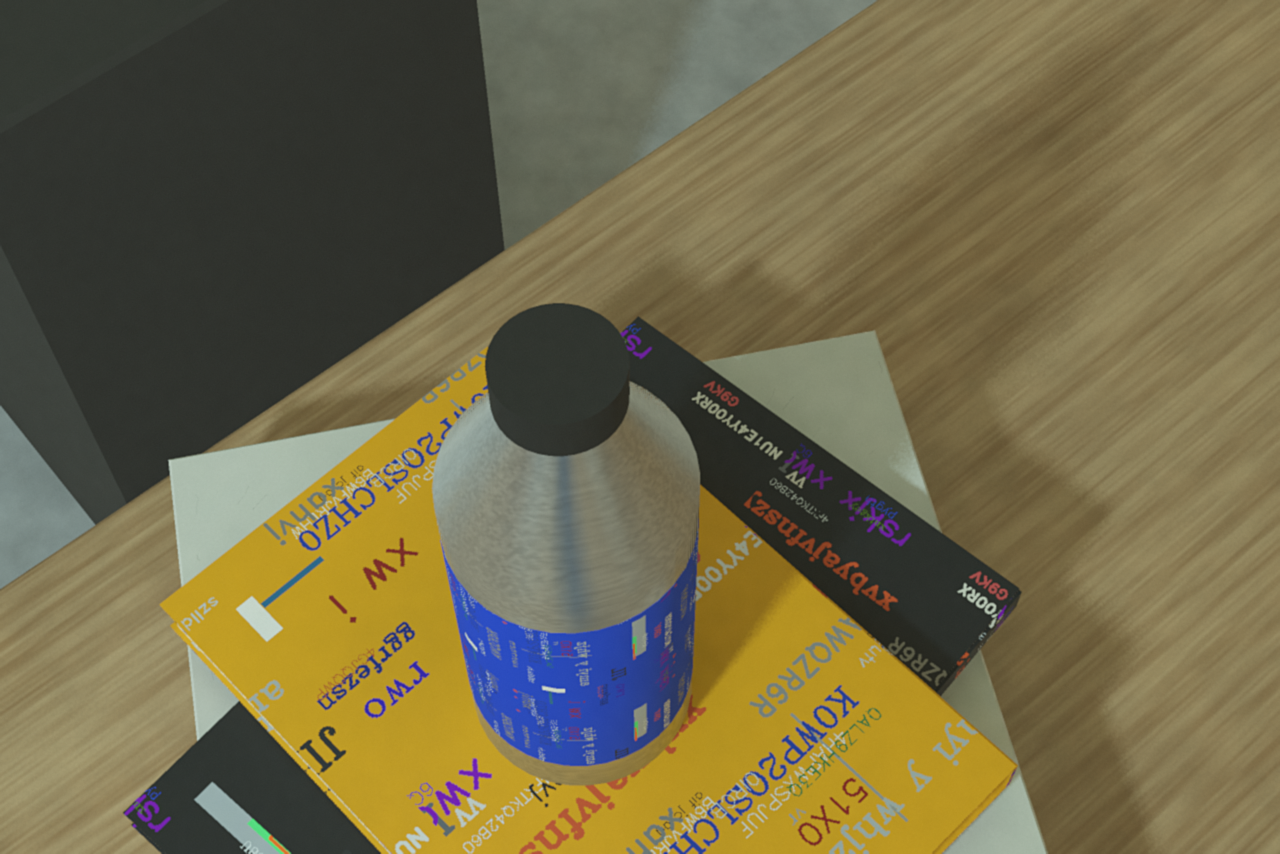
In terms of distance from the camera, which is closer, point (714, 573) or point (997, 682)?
point (714, 573)

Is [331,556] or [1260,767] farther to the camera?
[1260,767]

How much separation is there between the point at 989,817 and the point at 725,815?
0.266 ft

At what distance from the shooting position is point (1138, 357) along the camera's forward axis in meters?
0.690

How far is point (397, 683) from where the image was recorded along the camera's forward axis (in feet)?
1.786

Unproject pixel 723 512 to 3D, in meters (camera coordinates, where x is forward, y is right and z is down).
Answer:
(0.572, 0.025, 0.025)

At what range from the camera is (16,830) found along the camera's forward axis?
0.603m

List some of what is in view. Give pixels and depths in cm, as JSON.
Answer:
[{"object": "book", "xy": [419, 753], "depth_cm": 53.4}]

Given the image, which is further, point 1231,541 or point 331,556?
point 1231,541

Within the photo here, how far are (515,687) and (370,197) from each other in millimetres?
829

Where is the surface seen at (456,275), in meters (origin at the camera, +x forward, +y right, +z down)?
(1.404, -0.133, -0.110)

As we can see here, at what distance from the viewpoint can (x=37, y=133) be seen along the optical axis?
3.362ft

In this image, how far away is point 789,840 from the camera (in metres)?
0.520

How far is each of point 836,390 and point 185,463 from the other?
0.684 ft

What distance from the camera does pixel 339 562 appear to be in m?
0.564

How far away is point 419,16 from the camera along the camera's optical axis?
1173 millimetres

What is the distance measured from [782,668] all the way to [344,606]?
12.7 centimetres

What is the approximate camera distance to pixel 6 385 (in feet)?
4.969
